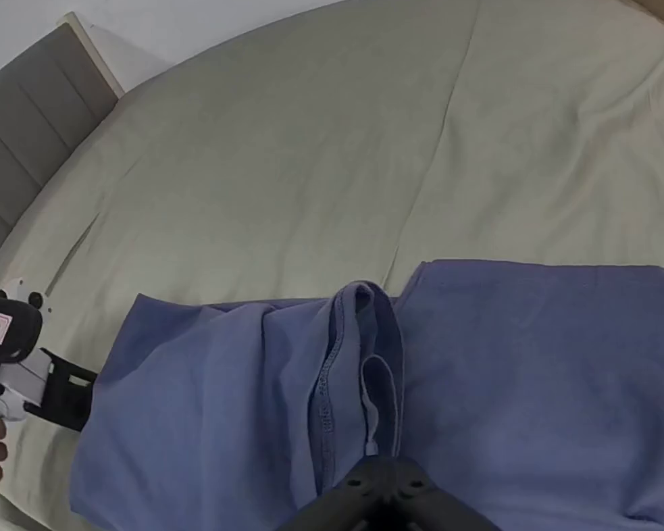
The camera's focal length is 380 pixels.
<question>Where along the depth axis is the spot at (571, 394), counting from the camera (millimetres)? A rough figure will do. Number only.</question>
<answer>156</answer>
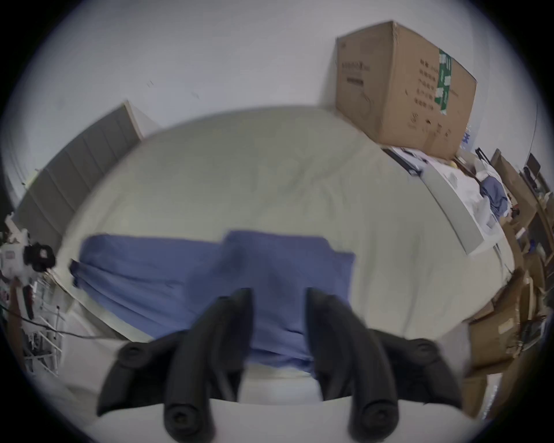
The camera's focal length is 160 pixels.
<question>Where along the depth axis is the spot at (412, 143), counting from the camera (millimetres)? A rough figure will do. Number only.</question>
<answer>469</answer>
